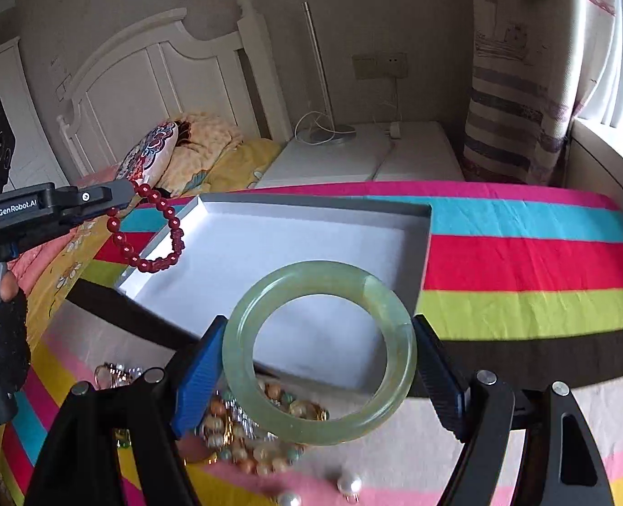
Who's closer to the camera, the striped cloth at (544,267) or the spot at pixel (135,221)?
The striped cloth at (544,267).
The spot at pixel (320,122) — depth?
873 millimeters.
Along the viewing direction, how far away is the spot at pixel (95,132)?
1131 millimeters.
